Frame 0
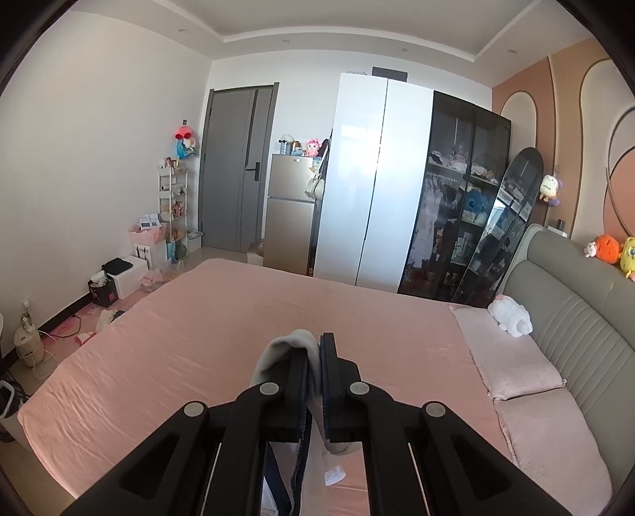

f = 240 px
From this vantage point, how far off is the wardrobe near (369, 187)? 6 ft
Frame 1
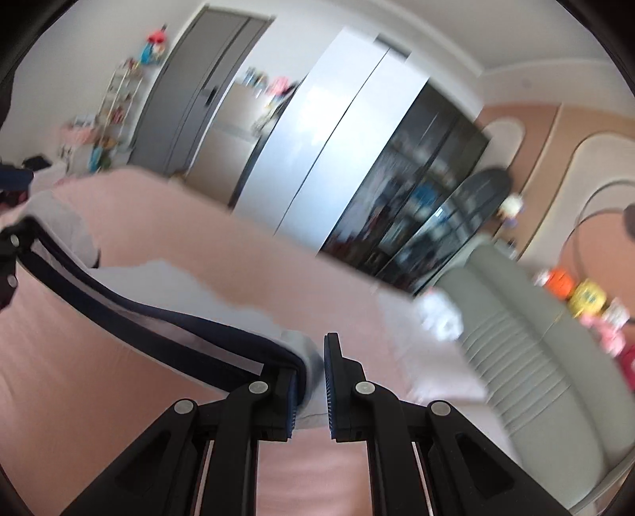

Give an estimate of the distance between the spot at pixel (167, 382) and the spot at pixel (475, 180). 7 ft
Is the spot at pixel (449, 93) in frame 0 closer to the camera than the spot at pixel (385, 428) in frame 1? No
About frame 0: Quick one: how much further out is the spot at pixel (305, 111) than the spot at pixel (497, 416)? 5 ft
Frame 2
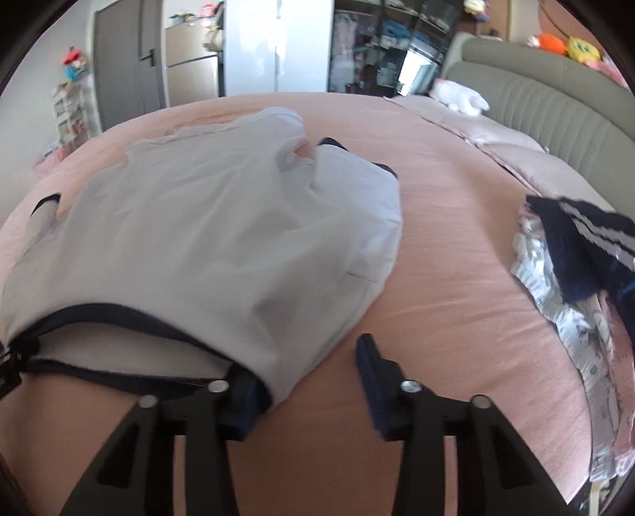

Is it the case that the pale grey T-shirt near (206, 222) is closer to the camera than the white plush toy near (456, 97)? Yes
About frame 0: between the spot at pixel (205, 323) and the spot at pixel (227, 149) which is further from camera The spot at pixel (227, 149)
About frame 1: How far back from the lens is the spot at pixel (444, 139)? 5 ft
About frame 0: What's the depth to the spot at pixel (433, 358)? 3 ft
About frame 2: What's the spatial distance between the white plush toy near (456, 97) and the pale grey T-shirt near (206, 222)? 4 ft
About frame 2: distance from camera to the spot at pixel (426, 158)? 1 ft
